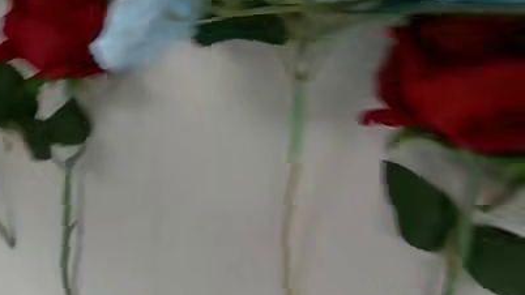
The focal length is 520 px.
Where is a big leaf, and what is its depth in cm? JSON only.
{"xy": [423, 214], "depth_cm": 26.3}
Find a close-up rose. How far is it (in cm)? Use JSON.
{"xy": [473, 84], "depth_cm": 17.9}
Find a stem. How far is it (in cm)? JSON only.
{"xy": [476, 174], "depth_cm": 24.5}
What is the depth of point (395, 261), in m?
0.29
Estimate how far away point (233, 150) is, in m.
0.33
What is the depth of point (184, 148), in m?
0.35
